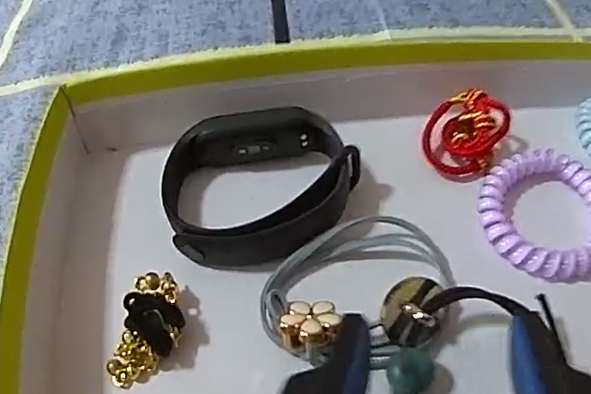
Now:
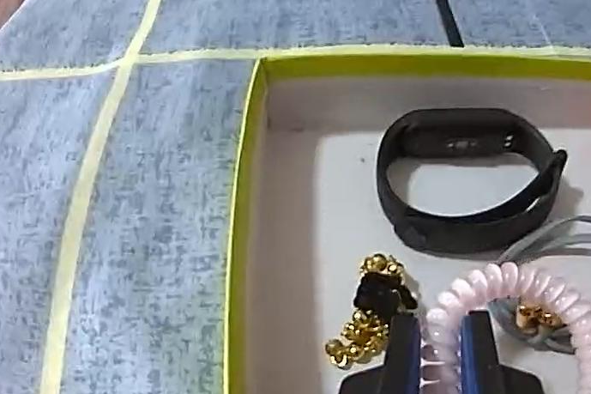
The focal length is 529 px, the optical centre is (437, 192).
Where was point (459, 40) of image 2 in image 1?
[286, 36]
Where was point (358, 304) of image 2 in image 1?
[127, 324]
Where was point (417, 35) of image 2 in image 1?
[243, 36]
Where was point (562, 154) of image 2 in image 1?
[352, 150]
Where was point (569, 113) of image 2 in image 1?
[379, 103]
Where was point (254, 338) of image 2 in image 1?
[36, 361]
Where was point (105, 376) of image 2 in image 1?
out of view
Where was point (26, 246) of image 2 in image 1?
out of view
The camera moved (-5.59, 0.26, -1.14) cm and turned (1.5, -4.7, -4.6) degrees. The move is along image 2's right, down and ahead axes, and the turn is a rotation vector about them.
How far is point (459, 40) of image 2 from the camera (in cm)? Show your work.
In image 1: (286, 36)
Lens distortion: too large to triangulate
Estimated depth ≈ 25.0 cm
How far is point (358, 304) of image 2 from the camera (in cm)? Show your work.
In image 1: (127, 324)
Lens distortion: too large to triangulate
Estimated depth ≈ 14.0 cm
